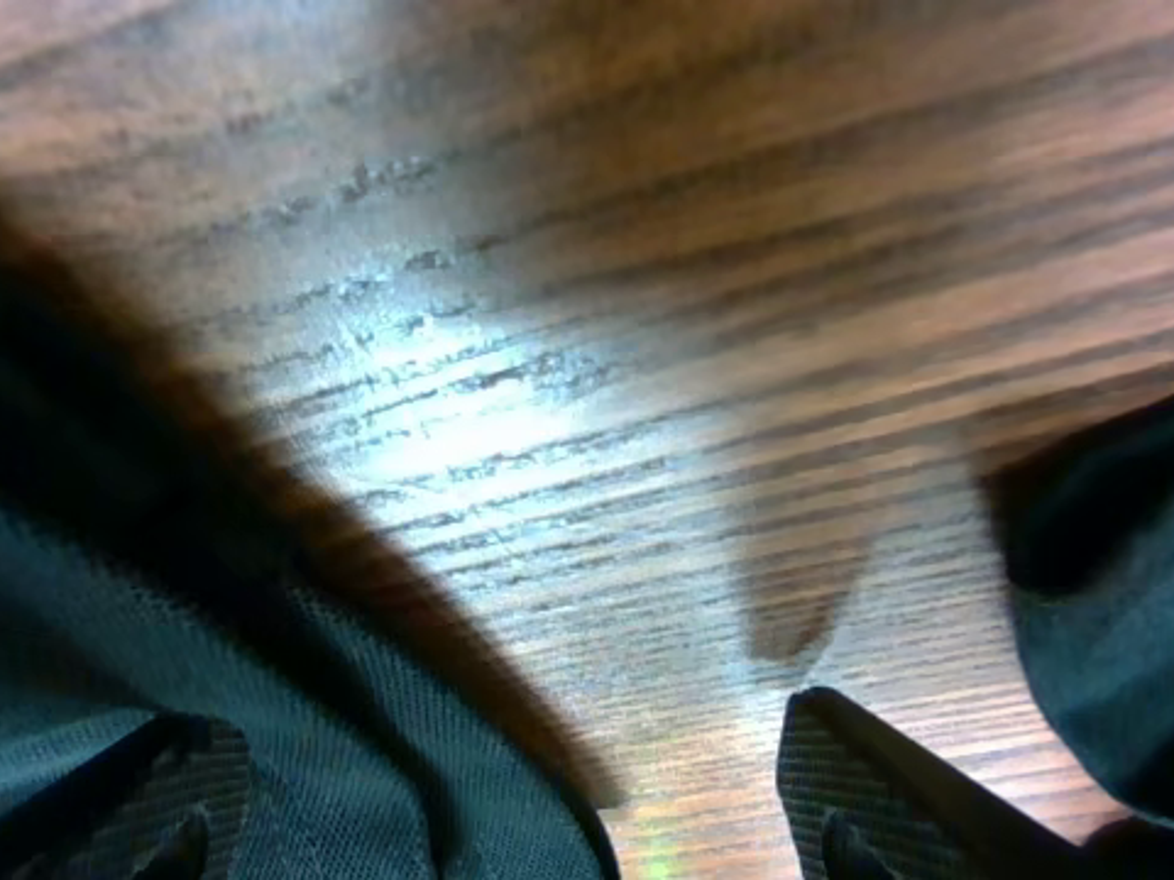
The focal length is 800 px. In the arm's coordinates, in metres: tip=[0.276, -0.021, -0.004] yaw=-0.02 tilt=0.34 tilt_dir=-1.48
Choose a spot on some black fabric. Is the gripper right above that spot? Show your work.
Black fabric: at (23, 585)
Spot straight below the gripper: (510, 680)
Gap right in the picture ≈ -0.046 m
Gap up in the picture ≈ 0.029 m
Picture right, in the arm's axes = (cos(yaw), sin(yaw)) = (cos(-0.02), sin(-0.02)) = (1.000, -0.020)
Picture up, in the arm's axes = (-sin(yaw), cos(yaw)) = (0.020, 1.000)
Move = gap right × picture right + gap up × picture up = -0.046 × (1.000, -0.020) + 0.029 × (0.020, 1.000) = (-0.045, 0.030) m
Goal = tip + move = (0.276, -0.021) + (-0.045, 0.030) = (0.231, 0.009) m
Length of the move = √((-0.045)² + 0.030²) = 0.054 m
Lined up (within 0.02 m)? 0.054 ≥ 0.02, so no
